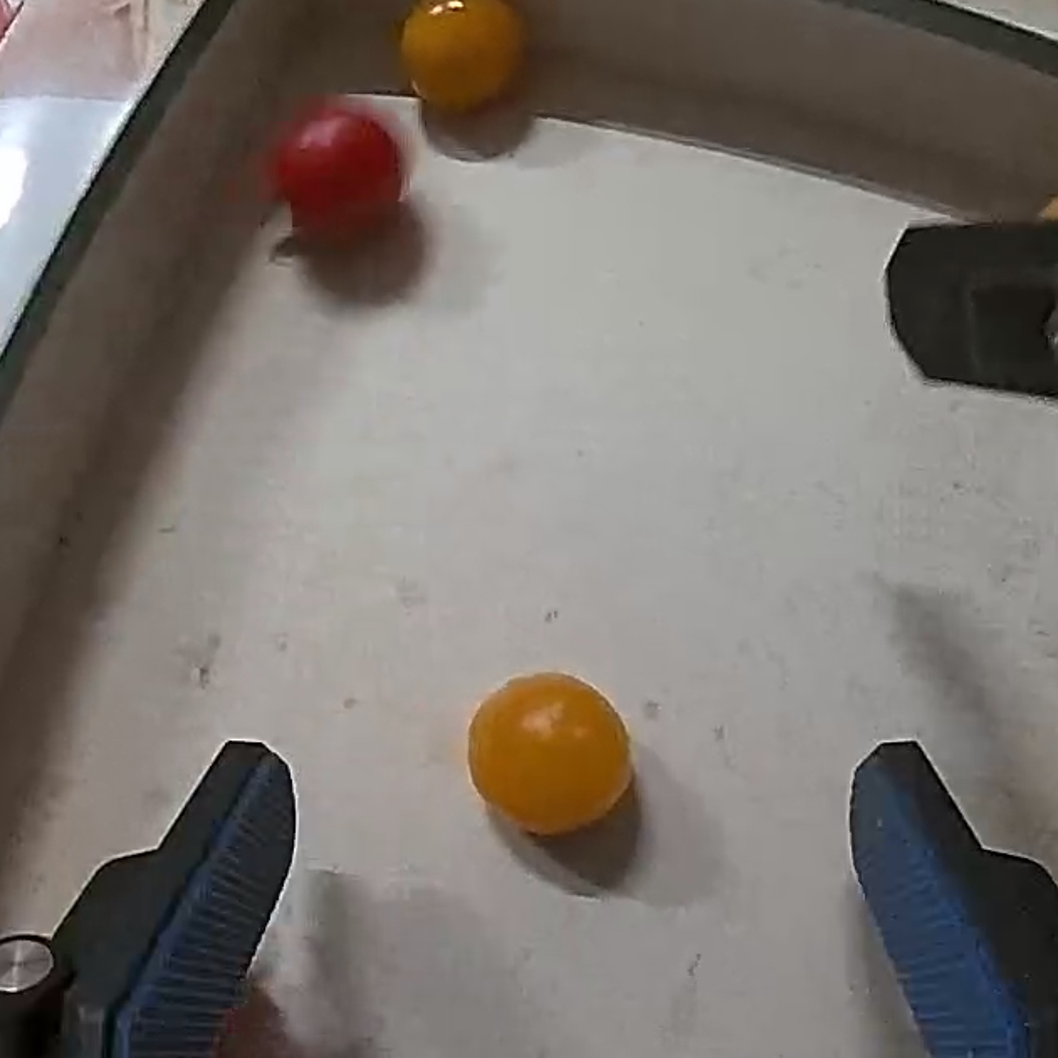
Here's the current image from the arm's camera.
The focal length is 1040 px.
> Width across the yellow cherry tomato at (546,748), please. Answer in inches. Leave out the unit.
0.8
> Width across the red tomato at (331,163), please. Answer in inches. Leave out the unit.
0.8
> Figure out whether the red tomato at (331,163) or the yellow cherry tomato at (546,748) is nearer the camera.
yellow cherry tomato
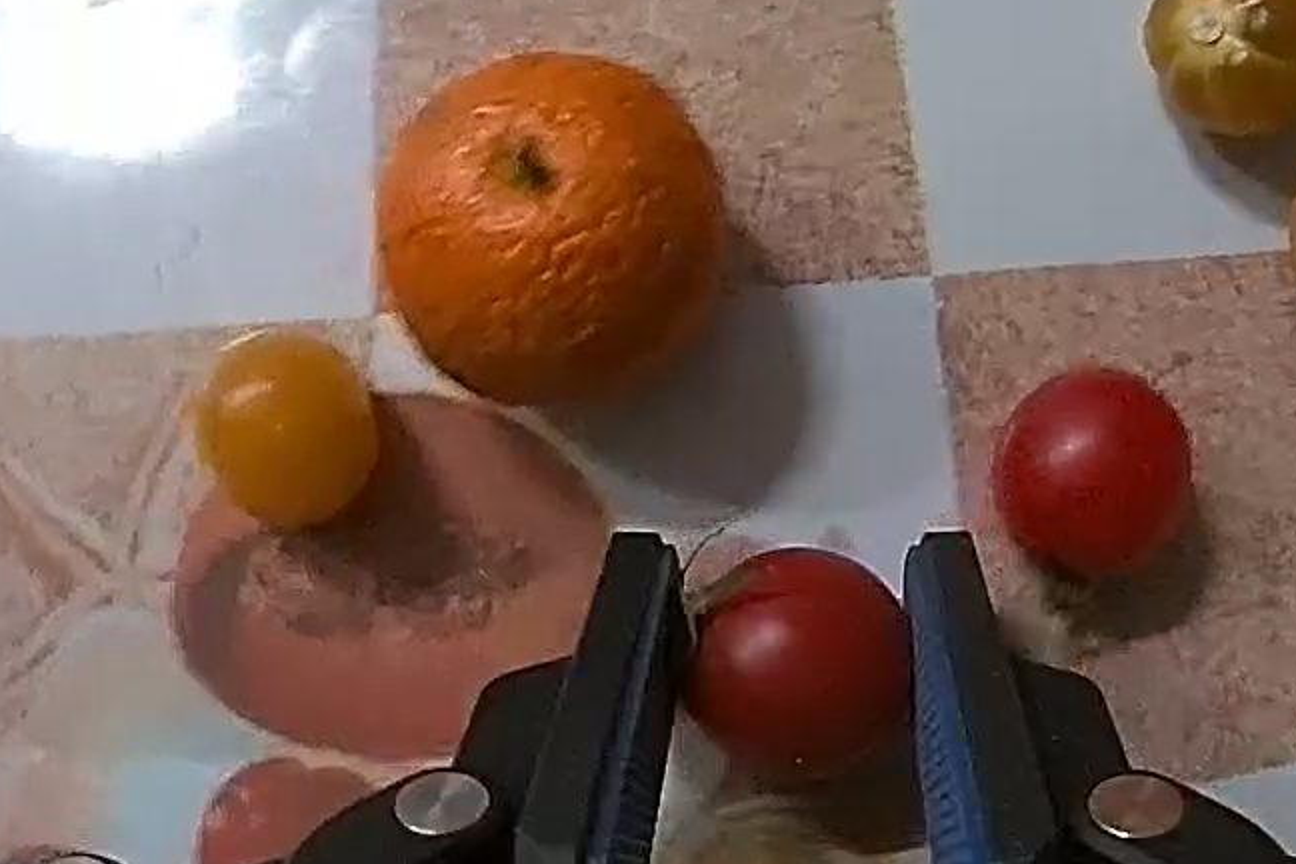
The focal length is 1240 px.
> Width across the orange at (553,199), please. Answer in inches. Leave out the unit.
1.3
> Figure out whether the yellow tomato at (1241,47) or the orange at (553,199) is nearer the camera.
orange
